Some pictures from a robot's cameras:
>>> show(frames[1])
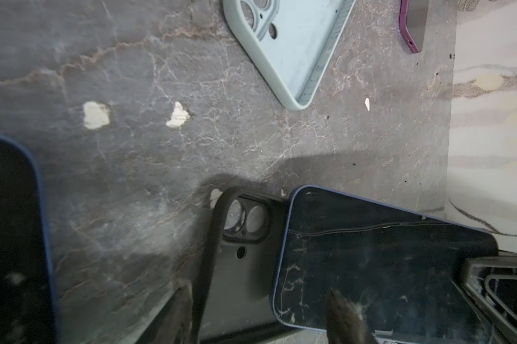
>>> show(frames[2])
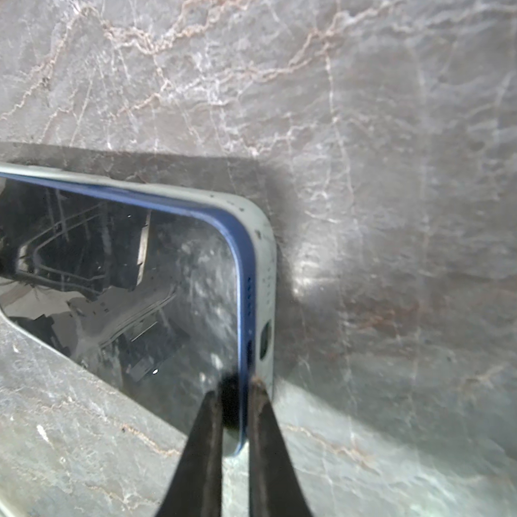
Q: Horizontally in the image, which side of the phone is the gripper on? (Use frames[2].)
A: right
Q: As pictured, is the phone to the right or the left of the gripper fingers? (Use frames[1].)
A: right
